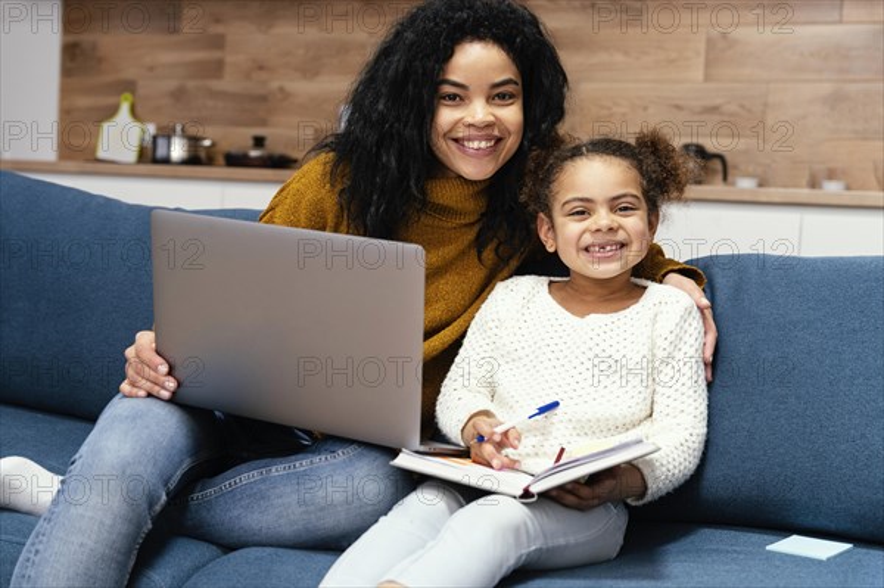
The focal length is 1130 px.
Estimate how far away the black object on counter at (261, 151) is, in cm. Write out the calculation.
Endpoints: (223, 155), (297, 159)
Real span: about 23.7 cm
Apparent span = sqrt((297 - 223)^2 + (159 - 155)^2) = 74 px
Distance = focal length * real span / apparent span = 1130 * 23.7 / 74 = 361.9 cm
